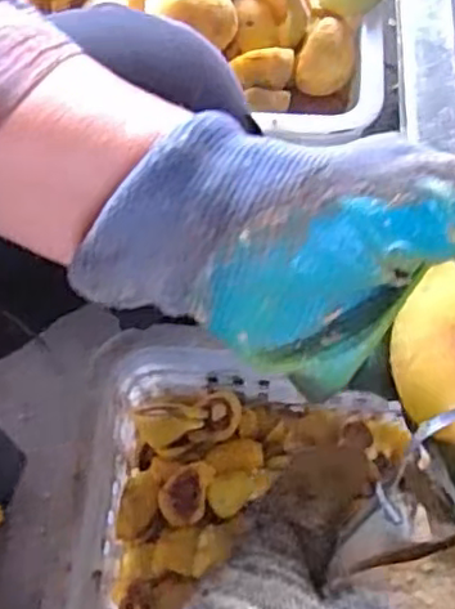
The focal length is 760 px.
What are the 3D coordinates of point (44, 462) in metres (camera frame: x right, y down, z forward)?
(-0.161, 0.132, 0.742)

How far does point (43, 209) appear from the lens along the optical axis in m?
0.241

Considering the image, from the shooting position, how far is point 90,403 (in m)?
0.480

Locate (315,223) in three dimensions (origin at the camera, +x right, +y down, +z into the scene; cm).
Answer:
(2.4, -2.2, 20.3)

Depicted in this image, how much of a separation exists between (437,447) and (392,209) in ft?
0.265

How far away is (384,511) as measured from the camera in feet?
0.696

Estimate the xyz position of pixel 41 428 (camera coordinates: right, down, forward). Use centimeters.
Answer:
(-16.7, 10.4, 75.3)

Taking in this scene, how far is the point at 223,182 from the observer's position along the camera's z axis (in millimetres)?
213

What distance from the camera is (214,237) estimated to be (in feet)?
0.708

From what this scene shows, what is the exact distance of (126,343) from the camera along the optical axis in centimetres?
48.6

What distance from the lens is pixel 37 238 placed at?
25.6 cm

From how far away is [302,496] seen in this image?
0.232 meters

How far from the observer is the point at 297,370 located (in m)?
0.235
